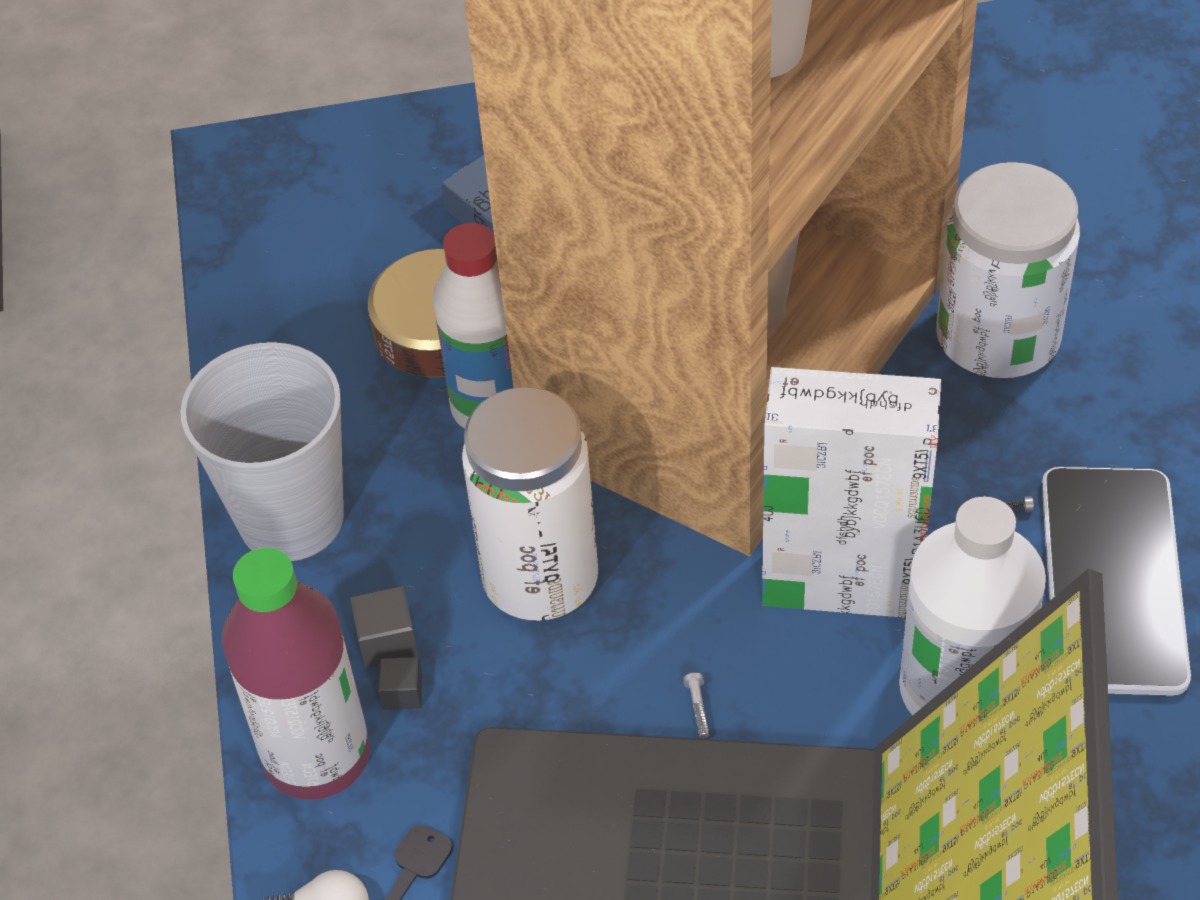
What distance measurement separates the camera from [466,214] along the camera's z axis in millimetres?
1491

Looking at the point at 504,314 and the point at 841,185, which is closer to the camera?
the point at 504,314

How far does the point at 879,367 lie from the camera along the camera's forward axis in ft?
4.612

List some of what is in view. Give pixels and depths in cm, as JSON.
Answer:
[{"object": "phone", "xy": [1133, 566], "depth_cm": 130.1}, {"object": "bottle", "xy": [471, 320], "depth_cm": 131.2}]

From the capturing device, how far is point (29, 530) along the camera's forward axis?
239.0 cm

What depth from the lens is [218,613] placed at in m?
1.323

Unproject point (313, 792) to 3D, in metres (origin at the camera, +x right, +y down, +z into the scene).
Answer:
(-0.157, 0.188, 1.238)

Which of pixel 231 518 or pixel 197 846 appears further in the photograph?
pixel 197 846

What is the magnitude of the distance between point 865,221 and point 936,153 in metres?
0.093

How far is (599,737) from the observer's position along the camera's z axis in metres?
1.245

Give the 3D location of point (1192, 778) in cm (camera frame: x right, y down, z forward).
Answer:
(32.2, 17.8, 122.5)

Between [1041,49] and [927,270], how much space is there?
9.57 inches

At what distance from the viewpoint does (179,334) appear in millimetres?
2548

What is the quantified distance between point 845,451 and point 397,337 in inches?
13.57

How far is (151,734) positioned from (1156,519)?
3.983ft

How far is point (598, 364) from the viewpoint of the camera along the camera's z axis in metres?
1.271

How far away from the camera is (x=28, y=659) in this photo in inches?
90.16

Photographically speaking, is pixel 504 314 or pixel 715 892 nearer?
pixel 715 892
